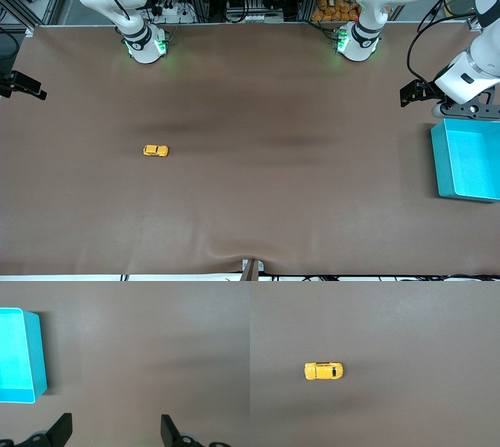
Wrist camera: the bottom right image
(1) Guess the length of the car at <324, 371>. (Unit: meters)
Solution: That's around 0.105 meters.
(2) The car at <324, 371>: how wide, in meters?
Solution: Roughly 0.045 meters.
